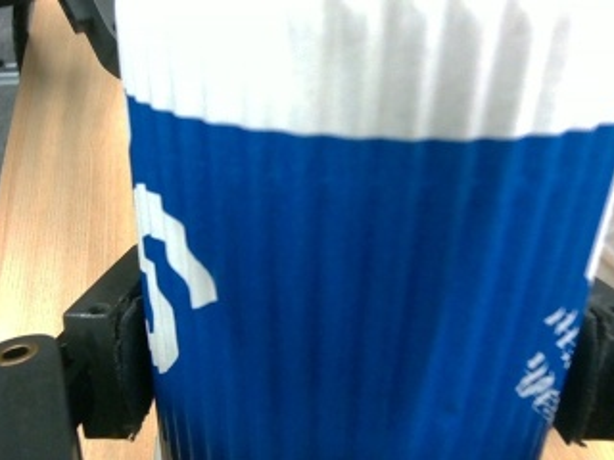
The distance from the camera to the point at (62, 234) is twenty-three centimetres.
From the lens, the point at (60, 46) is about thirty-two centimetres away.
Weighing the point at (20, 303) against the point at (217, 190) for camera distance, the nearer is the point at (217, 190).
